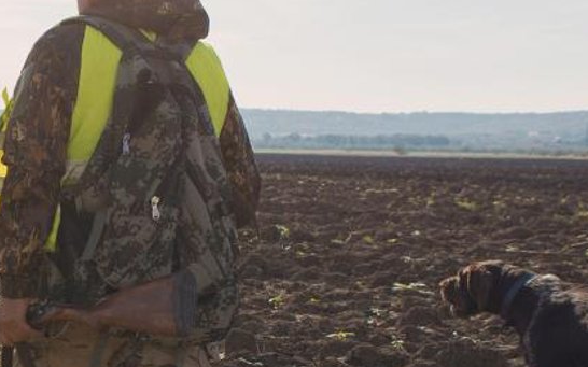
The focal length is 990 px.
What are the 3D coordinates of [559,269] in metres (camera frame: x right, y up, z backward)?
(3.19, -1.04, -12.18)

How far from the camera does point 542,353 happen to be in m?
5.67

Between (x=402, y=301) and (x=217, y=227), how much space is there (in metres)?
7.14

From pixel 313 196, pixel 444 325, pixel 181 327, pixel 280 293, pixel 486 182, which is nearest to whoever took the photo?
pixel 181 327

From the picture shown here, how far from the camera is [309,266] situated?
12.7 metres

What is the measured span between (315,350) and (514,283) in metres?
2.32

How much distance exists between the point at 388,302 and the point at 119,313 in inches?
291

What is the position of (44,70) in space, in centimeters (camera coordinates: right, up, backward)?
(-76, 34, -300)

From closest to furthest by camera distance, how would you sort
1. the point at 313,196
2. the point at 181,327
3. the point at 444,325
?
1. the point at 181,327
2. the point at 444,325
3. the point at 313,196

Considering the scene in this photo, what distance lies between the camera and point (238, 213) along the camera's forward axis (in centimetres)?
356

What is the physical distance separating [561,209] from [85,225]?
737 inches

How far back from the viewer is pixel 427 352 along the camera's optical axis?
7.59m

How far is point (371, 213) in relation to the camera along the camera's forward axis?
1986cm

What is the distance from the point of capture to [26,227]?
9.77 ft

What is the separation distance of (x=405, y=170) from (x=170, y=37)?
38843 mm

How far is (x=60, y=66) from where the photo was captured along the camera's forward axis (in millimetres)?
3003

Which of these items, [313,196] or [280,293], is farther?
[313,196]

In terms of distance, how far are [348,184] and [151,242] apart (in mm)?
28344

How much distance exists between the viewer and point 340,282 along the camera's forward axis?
11.5m

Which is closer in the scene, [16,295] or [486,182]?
[16,295]

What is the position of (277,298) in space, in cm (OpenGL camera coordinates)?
(-17, -120, -1035)

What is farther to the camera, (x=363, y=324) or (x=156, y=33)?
(x=363, y=324)

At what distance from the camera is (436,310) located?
936 cm
